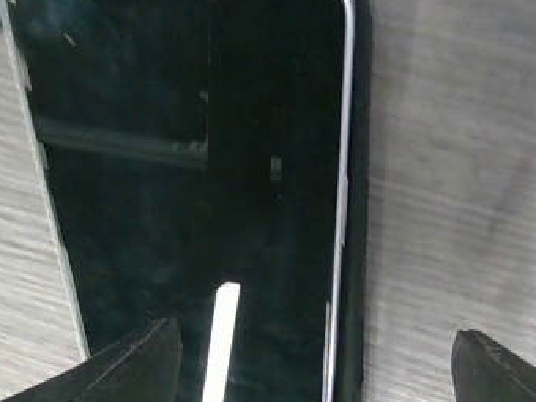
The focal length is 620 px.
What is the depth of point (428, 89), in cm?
13.9
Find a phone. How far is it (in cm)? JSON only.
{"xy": [186, 70], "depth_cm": 13.5}
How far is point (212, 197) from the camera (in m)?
0.150
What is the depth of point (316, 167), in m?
0.141
